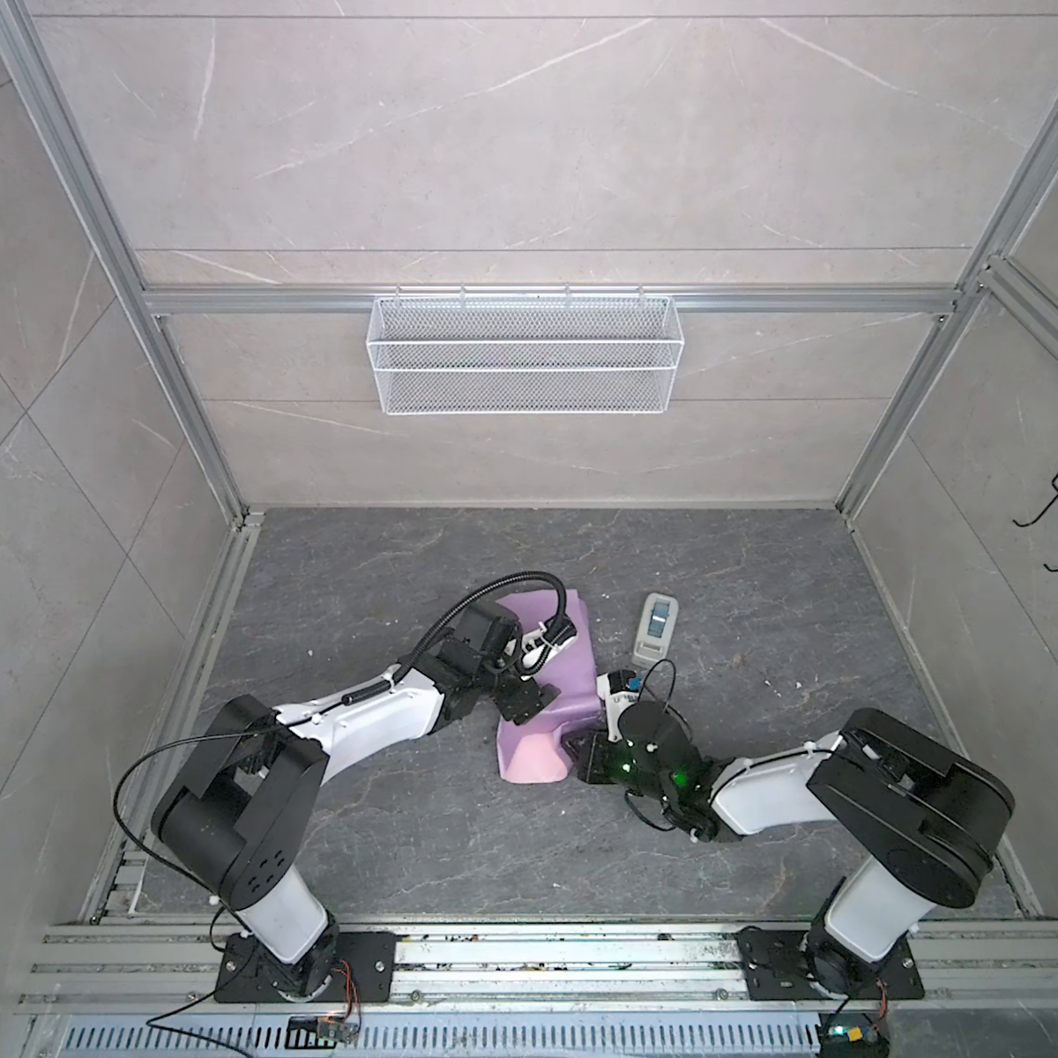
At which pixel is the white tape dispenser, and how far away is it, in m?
(655, 630), 1.009 m
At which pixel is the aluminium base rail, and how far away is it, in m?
(459, 987), 0.741 m
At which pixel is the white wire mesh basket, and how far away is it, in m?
(625, 361), 0.901 m
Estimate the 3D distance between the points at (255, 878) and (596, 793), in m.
0.525
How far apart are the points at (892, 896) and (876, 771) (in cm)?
11.3
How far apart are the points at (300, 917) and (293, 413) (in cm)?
79.0
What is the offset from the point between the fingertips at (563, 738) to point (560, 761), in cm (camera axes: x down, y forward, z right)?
2.9, -1.0, -0.6
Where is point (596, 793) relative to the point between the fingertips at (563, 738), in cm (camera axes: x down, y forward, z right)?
6.8, -2.6, 4.3
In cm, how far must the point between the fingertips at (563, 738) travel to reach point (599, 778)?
10.6
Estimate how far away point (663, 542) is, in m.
1.175
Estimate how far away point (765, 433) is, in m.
1.139
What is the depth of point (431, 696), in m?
0.626
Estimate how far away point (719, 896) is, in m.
0.806
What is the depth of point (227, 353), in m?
1.014
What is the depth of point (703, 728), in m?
0.946
